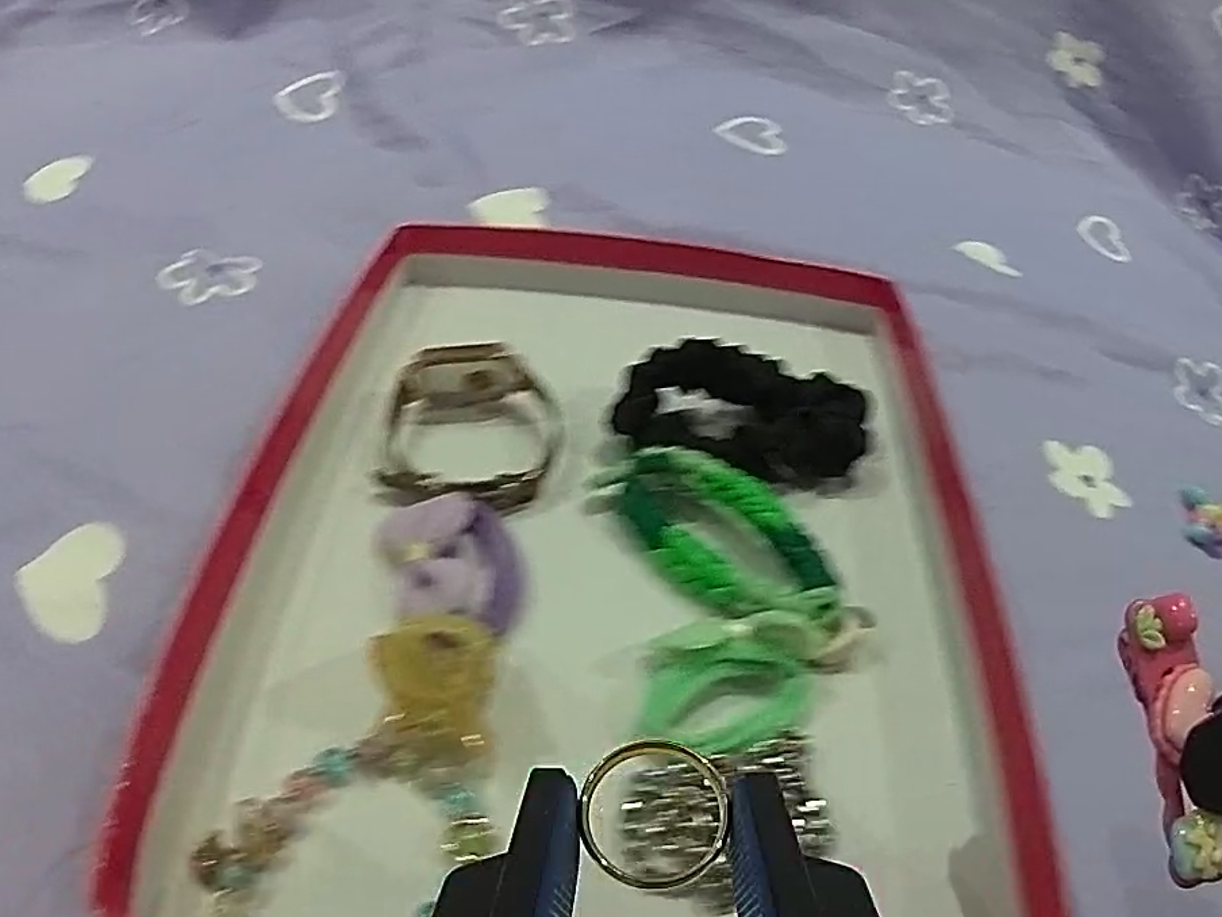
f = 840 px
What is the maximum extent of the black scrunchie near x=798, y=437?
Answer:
8 cm
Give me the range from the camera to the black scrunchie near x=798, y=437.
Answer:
26 cm
